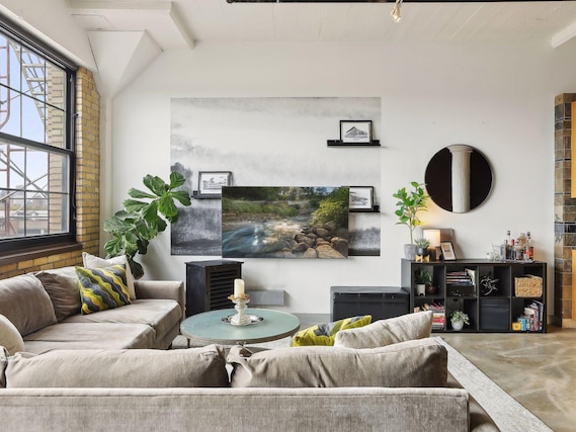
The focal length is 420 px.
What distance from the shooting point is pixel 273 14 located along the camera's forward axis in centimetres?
417

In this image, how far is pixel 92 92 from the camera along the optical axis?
4728 mm

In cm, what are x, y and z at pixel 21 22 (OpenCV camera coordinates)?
(-217, -158, 350)

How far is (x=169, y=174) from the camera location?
4.91 m

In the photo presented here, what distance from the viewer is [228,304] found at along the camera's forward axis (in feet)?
14.9

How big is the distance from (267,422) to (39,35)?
12.9 ft

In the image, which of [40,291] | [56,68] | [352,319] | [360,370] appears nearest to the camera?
[360,370]

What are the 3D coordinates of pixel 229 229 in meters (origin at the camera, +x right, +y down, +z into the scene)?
(-0.66, 0.15, 4.81)

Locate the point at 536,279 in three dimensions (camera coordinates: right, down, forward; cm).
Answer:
(262, 67, 438)

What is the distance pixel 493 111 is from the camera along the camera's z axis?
15.5ft

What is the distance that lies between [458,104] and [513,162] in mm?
912

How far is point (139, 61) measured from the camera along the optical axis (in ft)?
15.5

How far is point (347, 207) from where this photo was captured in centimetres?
473

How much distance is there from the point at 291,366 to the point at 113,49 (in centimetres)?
431

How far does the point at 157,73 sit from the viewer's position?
4907 millimetres

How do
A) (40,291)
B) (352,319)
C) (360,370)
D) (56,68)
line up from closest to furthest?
(360,370)
(352,319)
(40,291)
(56,68)

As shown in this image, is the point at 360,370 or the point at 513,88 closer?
the point at 360,370

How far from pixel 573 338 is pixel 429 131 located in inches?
103

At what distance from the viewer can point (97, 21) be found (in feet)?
14.0

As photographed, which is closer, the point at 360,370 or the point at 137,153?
the point at 360,370

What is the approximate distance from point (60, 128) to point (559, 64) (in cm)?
547

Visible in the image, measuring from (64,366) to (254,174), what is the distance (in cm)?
361

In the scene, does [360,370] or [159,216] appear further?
[159,216]
